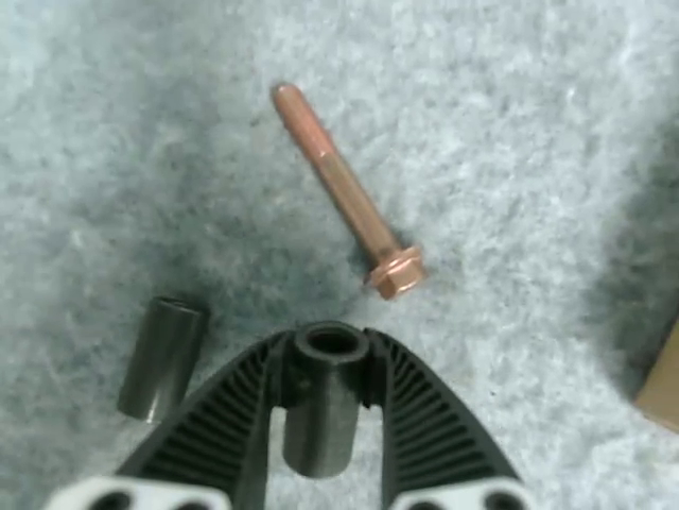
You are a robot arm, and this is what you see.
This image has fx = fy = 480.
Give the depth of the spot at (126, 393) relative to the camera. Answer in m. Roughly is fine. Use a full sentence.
In camera coordinates, the spot at (126, 393) has a depth of 0.14 meters.
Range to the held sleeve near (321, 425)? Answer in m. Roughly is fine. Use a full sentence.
The distance from the camera to the held sleeve near (321, 425) comes out to 0.11 meters.
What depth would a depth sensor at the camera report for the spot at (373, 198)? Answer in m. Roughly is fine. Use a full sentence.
The spot at (373, 198) appears at a camera distance of 0.15 meters.
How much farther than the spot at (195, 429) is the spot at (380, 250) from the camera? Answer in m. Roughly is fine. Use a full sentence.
Subtracting the depth of the spot at (195, 429) from that of the spot at (380, 250) gives 0.05 meters.
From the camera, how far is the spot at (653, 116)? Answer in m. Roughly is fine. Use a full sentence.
From the viewpoint of this photo, the spot at (653, 116) is 0.14 meters away.
